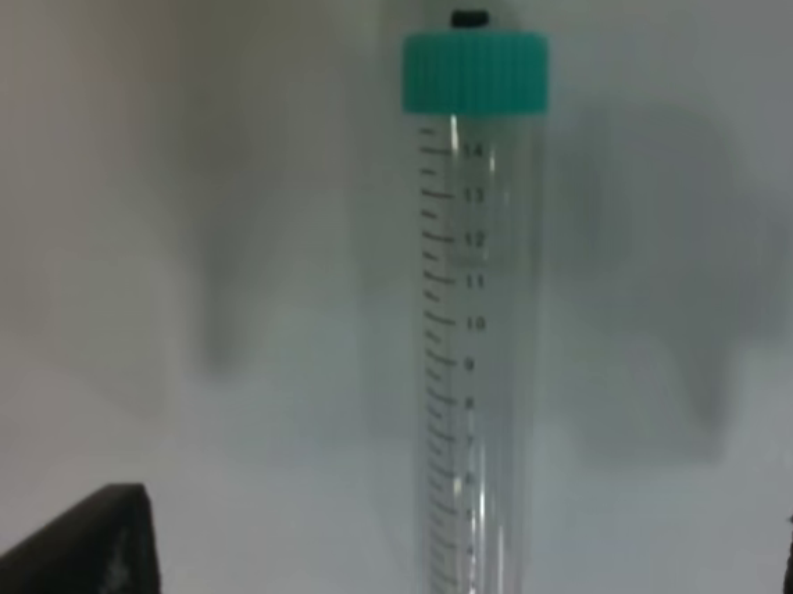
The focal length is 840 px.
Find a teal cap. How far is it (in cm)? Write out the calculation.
Location: (458, 72)
Opposite edges: (403, 73), (547, 73)
Size in the image = 547 - 403 = 144 px
Physical size ~ 2.3 cm
Depth = focal length * physical size / size in the image = 840 * 2.3 / 144 = 13.4 cm
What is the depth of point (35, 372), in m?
0.159
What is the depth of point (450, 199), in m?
0.151
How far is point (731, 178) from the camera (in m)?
0.152
